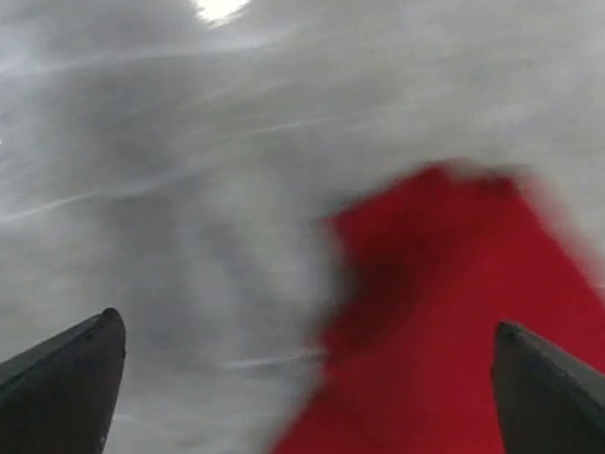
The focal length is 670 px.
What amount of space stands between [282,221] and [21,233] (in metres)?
0.072

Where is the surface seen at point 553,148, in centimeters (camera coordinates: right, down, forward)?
(8.1, -2.5, 21.3)

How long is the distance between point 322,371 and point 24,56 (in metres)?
0.128

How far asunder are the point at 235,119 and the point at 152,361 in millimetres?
78

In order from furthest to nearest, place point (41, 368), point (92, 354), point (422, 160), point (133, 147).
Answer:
point (422, 160)
point (133, 147)
point (92, 354)
point (41, 368)

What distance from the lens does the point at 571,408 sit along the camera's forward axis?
0.096 metres

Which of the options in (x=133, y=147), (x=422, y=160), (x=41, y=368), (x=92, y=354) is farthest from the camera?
(x=422, y=160)

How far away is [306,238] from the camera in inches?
7.99

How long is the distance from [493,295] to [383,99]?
0.259 feet

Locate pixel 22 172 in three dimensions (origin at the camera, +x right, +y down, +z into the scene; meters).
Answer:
(-0.073, -0.014, 0.178)

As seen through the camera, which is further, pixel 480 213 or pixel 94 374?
pixel 480 213

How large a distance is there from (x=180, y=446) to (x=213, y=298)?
0.054m

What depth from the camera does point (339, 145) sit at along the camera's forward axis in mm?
196

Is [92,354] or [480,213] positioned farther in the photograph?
[480,213]

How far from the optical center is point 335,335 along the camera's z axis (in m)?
0.216

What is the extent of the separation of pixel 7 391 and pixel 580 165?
0.185 metres

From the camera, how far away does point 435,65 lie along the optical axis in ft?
0.638

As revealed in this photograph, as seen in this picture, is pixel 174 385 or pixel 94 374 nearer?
pixel 94 374

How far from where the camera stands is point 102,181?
0.602 feet

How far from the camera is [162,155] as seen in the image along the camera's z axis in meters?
0.185

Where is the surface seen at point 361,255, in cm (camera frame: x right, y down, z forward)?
(1.9, 0.9, 20.9)

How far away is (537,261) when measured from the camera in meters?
0.224

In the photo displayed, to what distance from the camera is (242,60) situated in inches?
7.15
